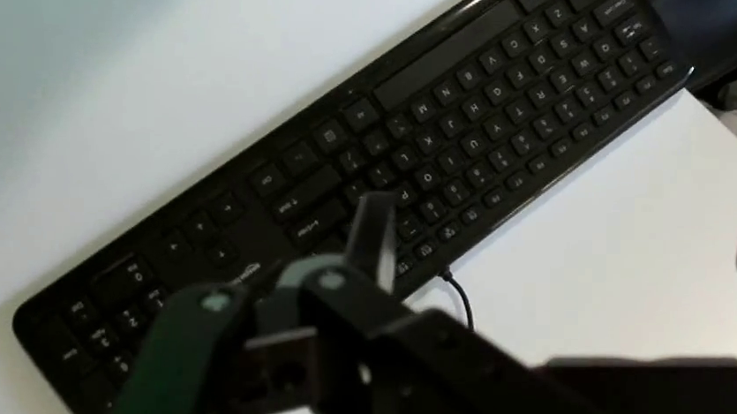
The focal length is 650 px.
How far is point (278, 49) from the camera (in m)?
0.42
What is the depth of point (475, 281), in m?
0.45
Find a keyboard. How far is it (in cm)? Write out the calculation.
Pixel: (521, 80)
Opposite edges: (65, 401), (646, 2)
Apparent size = √((646 - 65)² + (401 - 2)²) = 705 px
Actual size ≈ 45.1 cm
Distance = focal length · actual size / apparent size = 650 · 45.1 / 705 = 41.6 cm
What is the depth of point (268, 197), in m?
0.41
